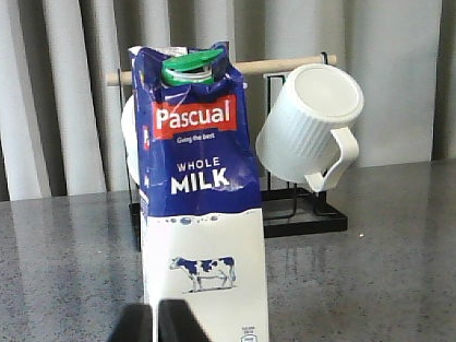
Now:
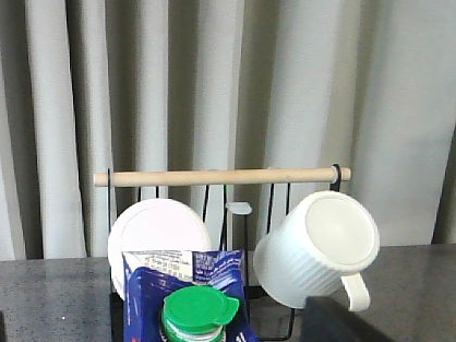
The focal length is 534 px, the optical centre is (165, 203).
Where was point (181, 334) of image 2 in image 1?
[177, 76]
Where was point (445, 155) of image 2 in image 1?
[433, 70]
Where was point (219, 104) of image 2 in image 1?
[217, 34]
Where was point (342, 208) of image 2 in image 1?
[327, 75]
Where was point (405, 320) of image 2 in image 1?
[404, 205]
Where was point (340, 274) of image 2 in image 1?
[330, 127]
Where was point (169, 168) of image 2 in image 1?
hidden
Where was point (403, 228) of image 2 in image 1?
[402, 147]
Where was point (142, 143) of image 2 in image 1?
hidden
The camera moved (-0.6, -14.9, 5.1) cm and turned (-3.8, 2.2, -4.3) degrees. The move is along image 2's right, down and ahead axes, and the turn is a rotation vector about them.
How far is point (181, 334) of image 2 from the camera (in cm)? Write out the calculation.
In image 1: (177, 76)
Lens distortion: small
With the camera's turn undone = (177, 76) rotated by (3.8, -2.2, 4.3) degrees = (168, 39)
Parallax in y = 39 - 334 = -295 px
Pixels from centre = 39 - 203 = -164 px
Depth = (focal length * move down - pixels from centre * move ahead) / parallax = (534 * (-14.9) - (-164) * 5.1) / (-295) = (-7956.6 - (-836.4)) / (-295) = -7120.2 / (-295) = 24.1 cm
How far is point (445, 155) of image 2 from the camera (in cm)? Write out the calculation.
In image 1: (433, 70)
Lens distortion: small
With the camera's turn undone = (433, 70) rotated by (3.8, -2.2, 4.3) degrees = (423, 54)
Parallax in y = 54 - 155 = -101 px
Pixels from centre = 54 - 203 = -149 px
Depth = (focal length * move down - pixels from centre * move ahead) / parallax = (534 * (-14.9) - (-149) * 5.1) / (-101) = (-7956.6 - (-759.9)) / (-101) = -7196.7 / (-101) = 71.3 cm
